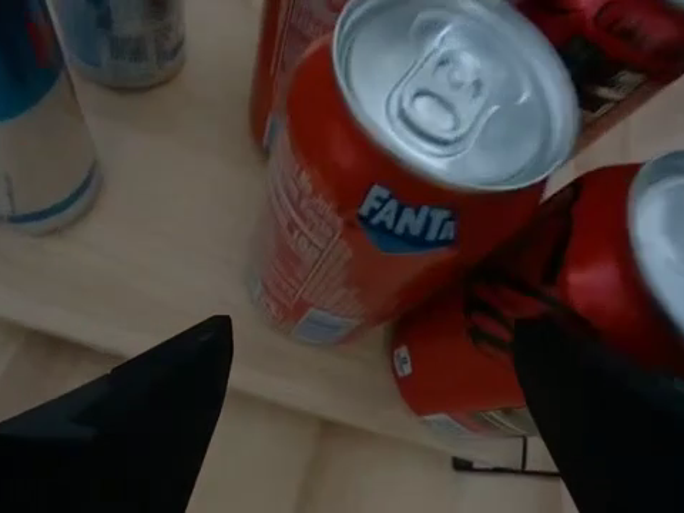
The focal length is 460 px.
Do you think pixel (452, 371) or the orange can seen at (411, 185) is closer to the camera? The closer one is the orange can seen at (411, 185).
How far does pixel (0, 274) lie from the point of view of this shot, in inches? Approximately 6.8 inches.
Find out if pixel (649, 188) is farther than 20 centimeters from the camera No
